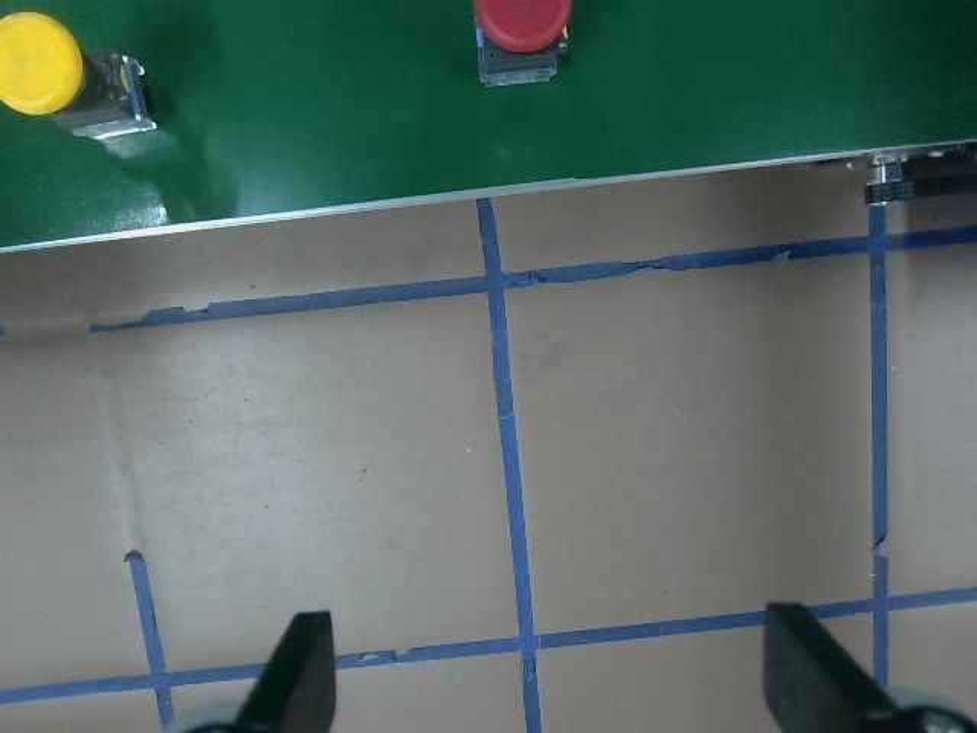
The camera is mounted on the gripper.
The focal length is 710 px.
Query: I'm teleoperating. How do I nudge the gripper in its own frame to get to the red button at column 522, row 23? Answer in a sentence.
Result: Shift 0.1 cm to the right, 18.9 cm up and 17.0 cm forward.
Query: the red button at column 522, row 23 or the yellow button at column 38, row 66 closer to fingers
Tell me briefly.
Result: The nearer one: the red button.
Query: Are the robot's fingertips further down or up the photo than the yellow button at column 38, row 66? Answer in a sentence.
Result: The robot's fingertips are further down in the photo.
